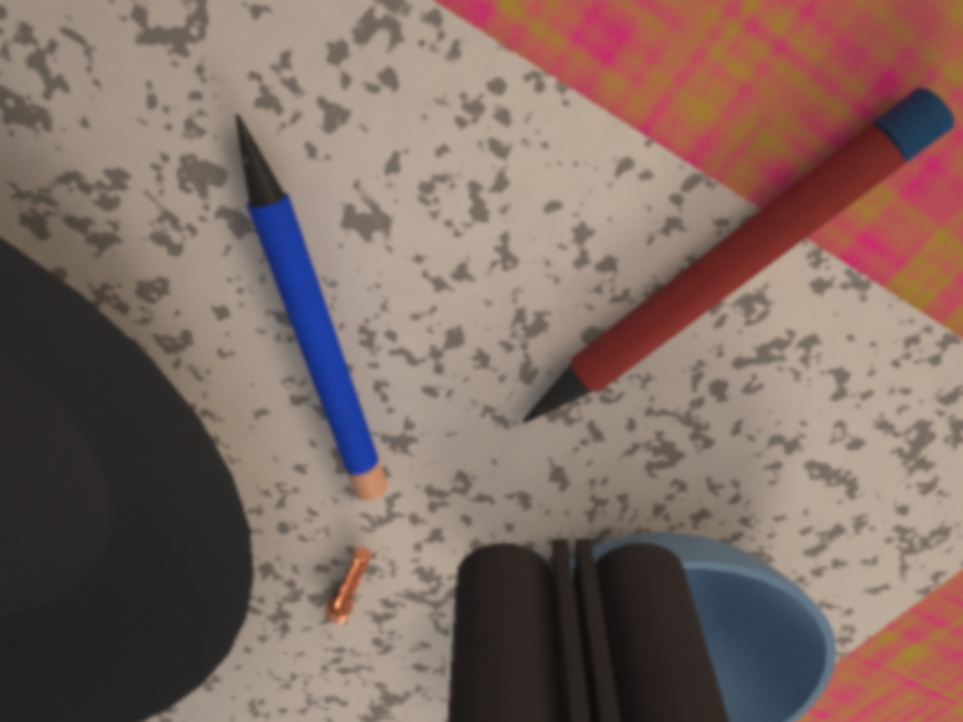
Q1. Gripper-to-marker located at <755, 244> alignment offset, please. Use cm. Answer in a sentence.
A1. Move 5.5cm to the right and 1.2cm up to align with the marker located at <755, 244>.

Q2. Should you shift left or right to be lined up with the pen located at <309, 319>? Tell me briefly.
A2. Left, that's it.

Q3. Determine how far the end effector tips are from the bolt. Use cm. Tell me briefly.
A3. Looks like 16.8cm.

